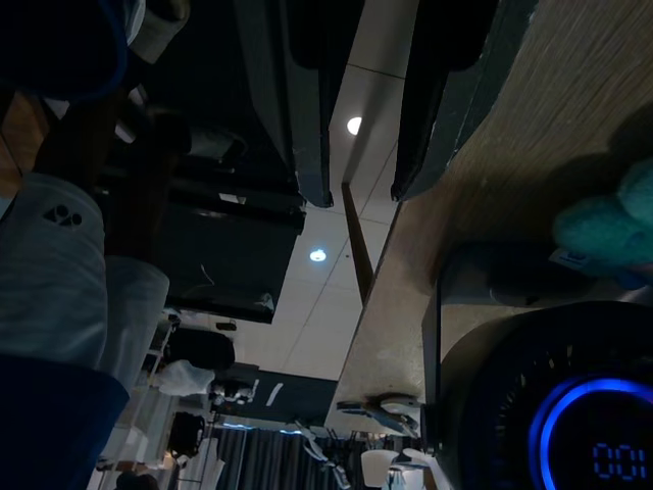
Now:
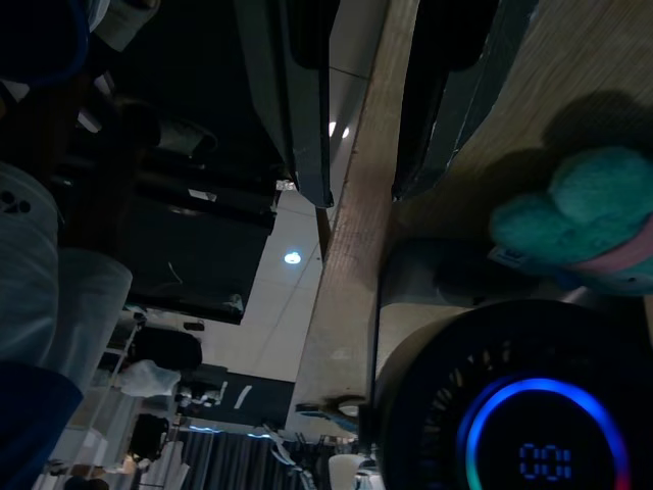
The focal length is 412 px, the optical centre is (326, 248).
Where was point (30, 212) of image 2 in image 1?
[81, 224]
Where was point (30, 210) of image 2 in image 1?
[81, 222]
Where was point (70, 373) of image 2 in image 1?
[120, 375]
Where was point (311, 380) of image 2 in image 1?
[355, 379]
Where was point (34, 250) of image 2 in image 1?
[84, 260]
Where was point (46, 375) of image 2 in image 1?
[101, 377]
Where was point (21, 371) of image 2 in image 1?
[80, 374]
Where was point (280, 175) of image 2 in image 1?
hidden
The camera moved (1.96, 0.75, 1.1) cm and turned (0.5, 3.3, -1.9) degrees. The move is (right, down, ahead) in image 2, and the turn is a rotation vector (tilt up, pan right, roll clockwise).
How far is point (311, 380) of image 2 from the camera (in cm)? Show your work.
Same point in image 1: (355, 379)
Lens distortion: small
Corrected for the turn = (355, 379) rotated by (-0.5, -3.3, 1.9) degrees = (327, 383)
Disparity in x = 327 - 311 = 16 px
Pixels from centre = 327 - 326 = 1 px
Depth = (focal length * move right - pixels from centre * move ahead) / disparity = (412 * 1.96 - 1 * 1.1) / 16 = (807.52 - 1.1) / 16 = 806.42 / 16 = 50.4 cm
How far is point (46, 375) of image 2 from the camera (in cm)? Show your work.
Same point in image 1: (101, 377)
Lens distortion: small
Corrected for the turn = (101, 377) rotated by (-0.5, -3.3, 1.9) degrees = (64, 377)
Disparity in x = 64 - 46 = 18 px
Pixels from centre = 64 - 326 = -262 px
Depth = (focal length * move right - pixels from centre * move ahead) / disparity = (412 * 1.96 - (-262) * 1.1) / 18 = (807.52 - (-288.2)) / 18 = 1095.72 / 18 = 60.9 cm
